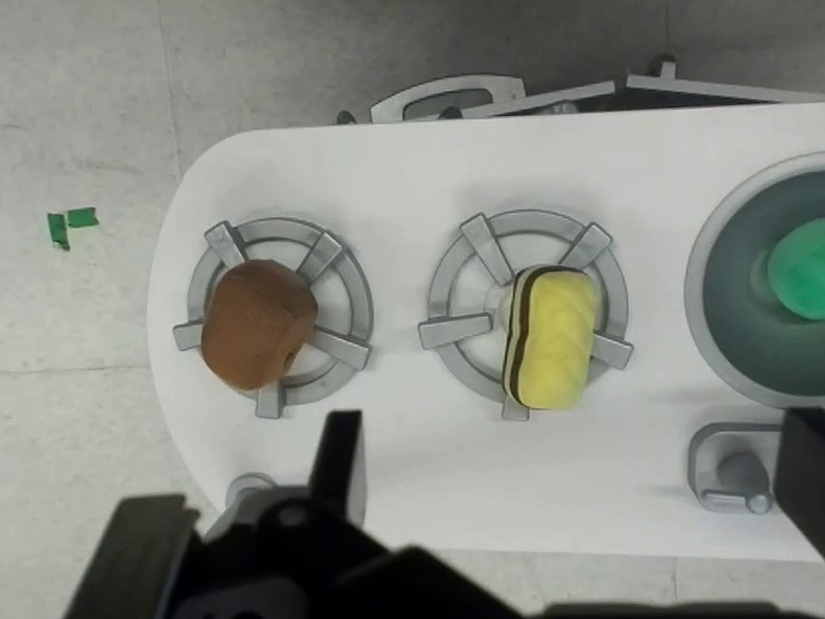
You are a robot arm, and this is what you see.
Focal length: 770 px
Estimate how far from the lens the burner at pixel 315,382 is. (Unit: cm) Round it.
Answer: 54 cm.
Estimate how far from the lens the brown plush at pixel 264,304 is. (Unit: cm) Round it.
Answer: 45 cm.
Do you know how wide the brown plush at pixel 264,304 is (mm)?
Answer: 63 mm.
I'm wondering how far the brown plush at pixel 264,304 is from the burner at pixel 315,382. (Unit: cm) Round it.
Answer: 10 cm.
